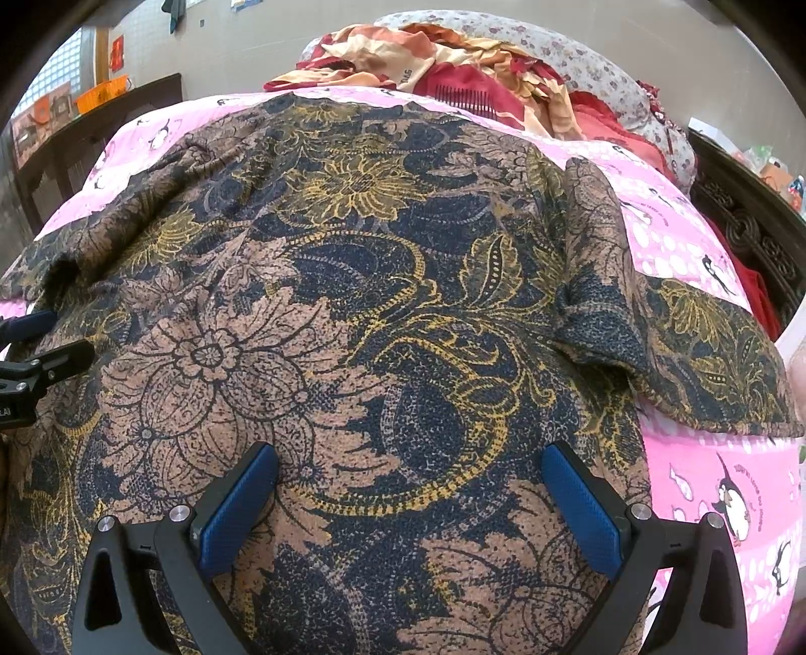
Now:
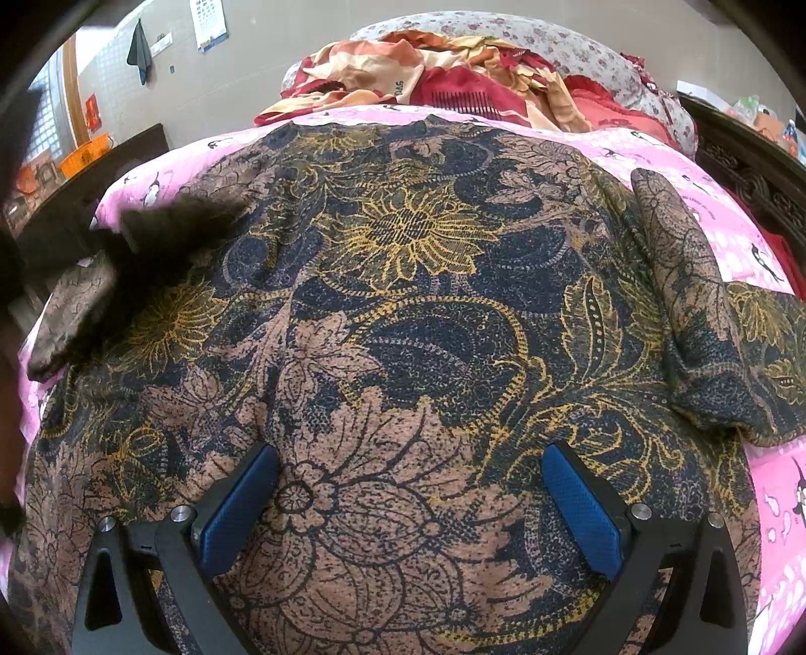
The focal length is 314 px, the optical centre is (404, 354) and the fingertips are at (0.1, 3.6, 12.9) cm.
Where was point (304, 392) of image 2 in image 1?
[238, 285]
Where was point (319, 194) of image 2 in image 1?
[294, 154]
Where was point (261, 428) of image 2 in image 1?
[198, 305]
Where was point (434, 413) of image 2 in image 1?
[327, 309]
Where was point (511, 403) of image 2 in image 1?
[396, 306]
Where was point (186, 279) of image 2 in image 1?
[175, 211]
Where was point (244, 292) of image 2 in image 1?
[216, 219]
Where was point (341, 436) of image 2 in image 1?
[255, 317]
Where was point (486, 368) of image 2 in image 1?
[382, 281]
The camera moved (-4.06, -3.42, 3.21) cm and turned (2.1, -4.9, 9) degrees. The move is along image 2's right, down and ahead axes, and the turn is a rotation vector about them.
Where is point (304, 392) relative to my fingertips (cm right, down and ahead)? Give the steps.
In image 1: (238, 285)
Lens distortion: too large to triangulate
Estimated depth ≈ 12.3 cm
Right of the camera ≈ -4.1 cm
Down from the camera ≈ 1.6 cm
From the fingertips = (right, down, depth) - fingertips = (-4.1, 1.6, 12.3) - (0.1, 3.6, 12.9) = (-4.2, -2.0, -0.6) cm
Between the fingers? no
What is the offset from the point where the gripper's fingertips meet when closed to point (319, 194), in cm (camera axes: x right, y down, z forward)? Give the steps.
In image 1: (294, 154)
Lens distortion: too large to triangulate
Estimated depth ≈ 20.6 cm
Right of the camera ≈ -6.4 cm
Down from the camera ≈ -11.9 cm
From the fingertips = (right, down, depth) - fingertips = (-6.4, -11.9, 20.6) - (0.1, 3.6, 12.9) = (-6.5, -15.5, 7.7) cm
Between the fingers? no
